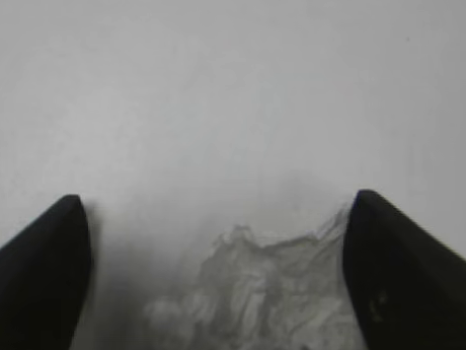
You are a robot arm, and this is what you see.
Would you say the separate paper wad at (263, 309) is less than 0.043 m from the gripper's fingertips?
Yep.
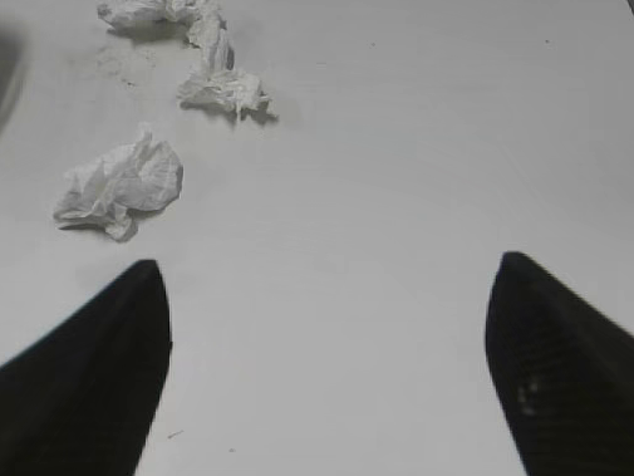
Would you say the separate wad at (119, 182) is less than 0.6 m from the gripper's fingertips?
Yep.
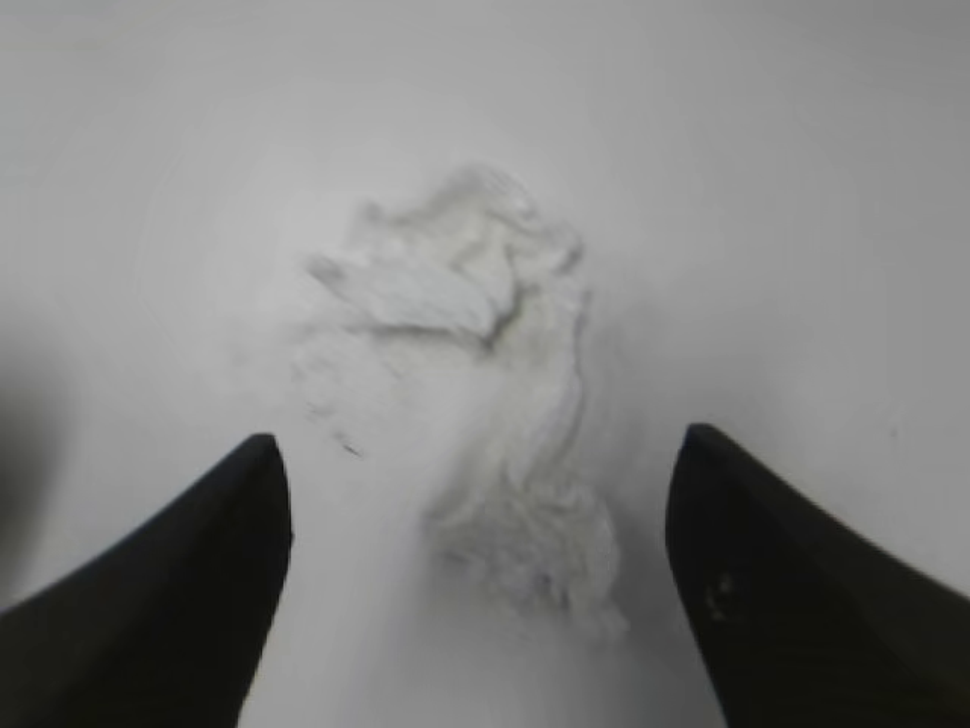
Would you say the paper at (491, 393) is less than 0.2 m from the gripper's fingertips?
Yep.
